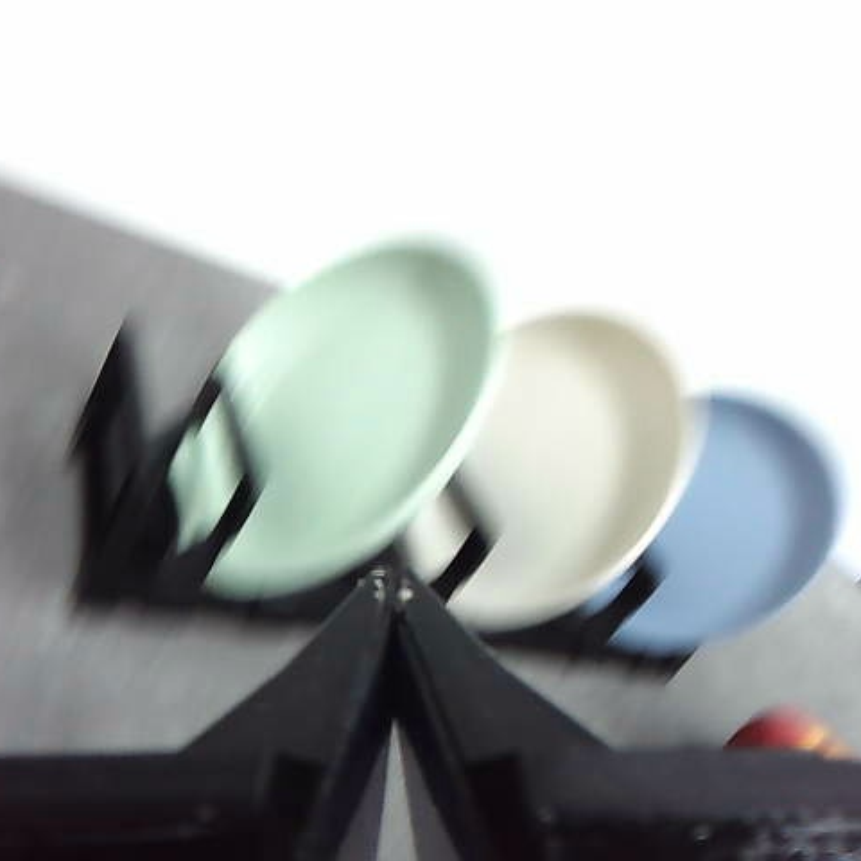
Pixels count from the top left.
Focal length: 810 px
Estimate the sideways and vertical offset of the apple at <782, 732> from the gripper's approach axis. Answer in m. You'd move 0.212m right and 0.238m down.
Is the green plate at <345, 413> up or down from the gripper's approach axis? Move the gripper down.
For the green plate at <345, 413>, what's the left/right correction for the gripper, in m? Maybe 0.024m left.
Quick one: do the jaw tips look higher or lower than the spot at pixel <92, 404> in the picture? In the picture, the jaw tips appear lower than the spot at pixel <92, 404>.
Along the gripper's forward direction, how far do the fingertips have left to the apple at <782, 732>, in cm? Around 24.5cm forward.
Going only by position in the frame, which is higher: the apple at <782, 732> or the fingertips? In the frame, the fingertips appear higher than the apple at <782, 732>.
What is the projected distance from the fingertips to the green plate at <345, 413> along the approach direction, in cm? Roughly 27.5cm ahead of the tips.
